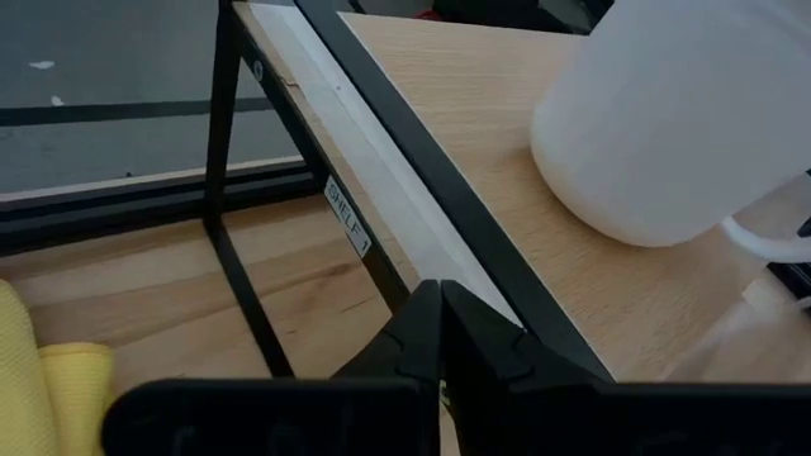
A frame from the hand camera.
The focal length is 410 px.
- the white mug at column 672, row 122 observed depth: 13.4 centimeters.
- vertical gripper jog to the white mug at column 672, row 122 in wrist frame: Up 4.4 centimeters.
- the white mug at column 672, row 122 side relative to gripper (left/right): Right.
